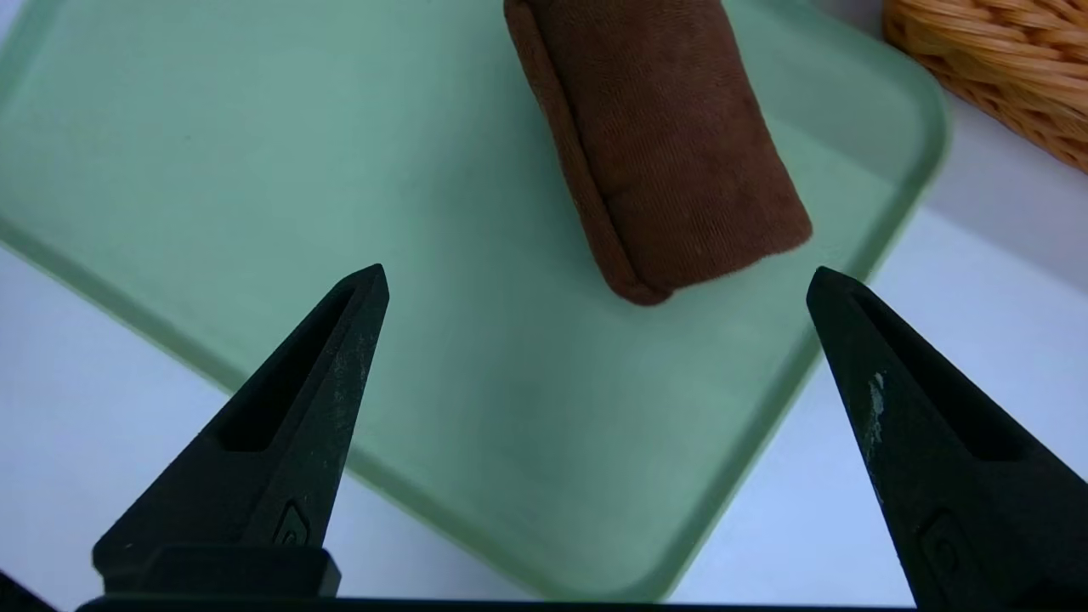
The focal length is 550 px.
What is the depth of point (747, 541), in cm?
23.7
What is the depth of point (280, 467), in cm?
7.0
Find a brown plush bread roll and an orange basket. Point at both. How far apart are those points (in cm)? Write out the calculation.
Brown plush bread roll: at (659, 144), depth: about 17.7 cm
Orange basket: at (1003, 68), depth: about 16.4 cm
Offset in the image plane: about 10.3 cm
Depth offset = 17.7 - 16.4 = 1.3 cm
Straight-line distance = sqrt(offset in the image plane^2 + depth offset^2) = sqrt(10.3^2 + 1.3^2) = 10.4 cm
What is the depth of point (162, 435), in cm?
25.9
